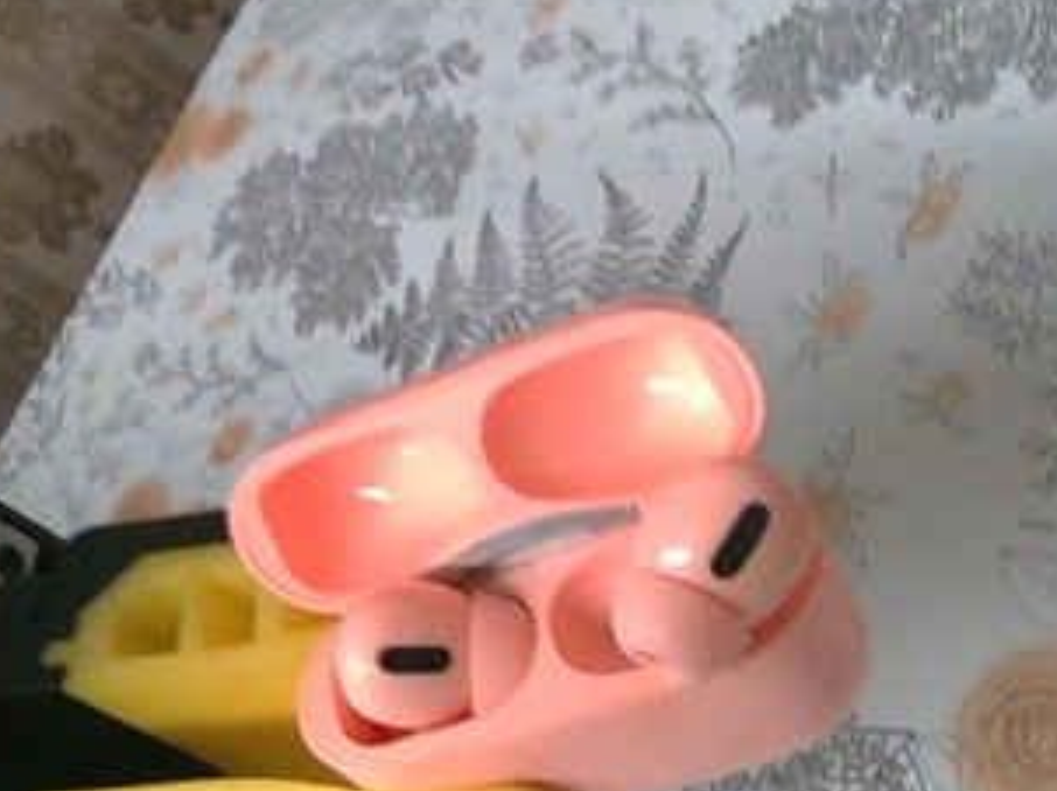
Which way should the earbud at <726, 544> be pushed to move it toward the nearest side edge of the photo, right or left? right
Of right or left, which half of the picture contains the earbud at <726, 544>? right
